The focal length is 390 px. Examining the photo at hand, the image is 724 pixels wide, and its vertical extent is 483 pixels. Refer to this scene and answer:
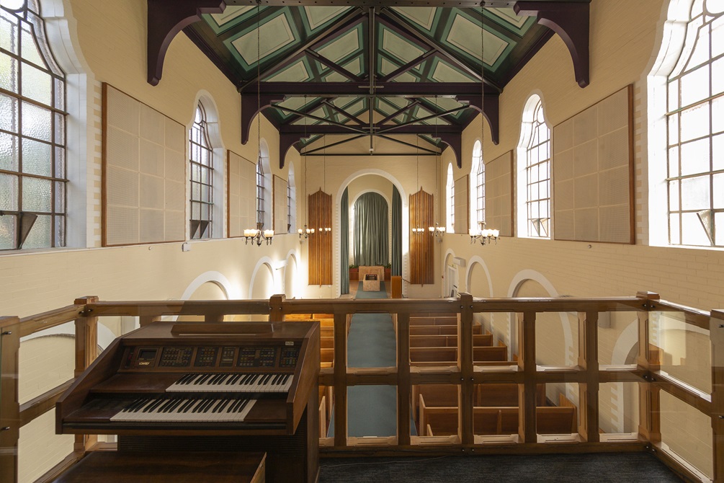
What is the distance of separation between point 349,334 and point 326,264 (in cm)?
483

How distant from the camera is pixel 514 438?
233 cm

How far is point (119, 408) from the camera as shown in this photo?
1740mm

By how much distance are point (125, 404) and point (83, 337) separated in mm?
655

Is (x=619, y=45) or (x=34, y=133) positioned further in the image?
(x=619, y=45)

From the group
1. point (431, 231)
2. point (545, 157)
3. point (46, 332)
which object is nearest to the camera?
point (46, 332)

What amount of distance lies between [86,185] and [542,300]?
13.4 ft

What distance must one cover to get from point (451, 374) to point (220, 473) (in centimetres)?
132

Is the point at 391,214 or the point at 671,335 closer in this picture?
the point at 671,335

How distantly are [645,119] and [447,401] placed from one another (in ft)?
14.3

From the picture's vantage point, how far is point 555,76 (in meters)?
5.78

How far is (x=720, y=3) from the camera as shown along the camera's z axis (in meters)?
3.27

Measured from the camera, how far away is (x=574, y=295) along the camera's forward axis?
205 inches

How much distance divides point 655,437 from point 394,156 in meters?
13.1

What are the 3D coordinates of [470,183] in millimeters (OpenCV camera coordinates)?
(2979, -1588, 10617)

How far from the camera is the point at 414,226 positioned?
14906 mm

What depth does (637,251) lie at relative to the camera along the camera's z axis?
4.00m

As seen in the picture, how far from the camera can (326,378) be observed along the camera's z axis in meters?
2.27

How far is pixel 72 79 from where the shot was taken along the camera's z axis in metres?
3.73

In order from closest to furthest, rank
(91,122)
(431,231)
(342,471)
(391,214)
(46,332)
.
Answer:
(342,471)
(46,332)
(91,122)
(431,231)
(391,214)

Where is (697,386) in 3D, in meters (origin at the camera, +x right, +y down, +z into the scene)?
(1.76, 0.76, 2.03)

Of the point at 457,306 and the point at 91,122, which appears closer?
the point at 457,306

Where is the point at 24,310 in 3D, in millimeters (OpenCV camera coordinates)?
(-2611, 532, 2996)
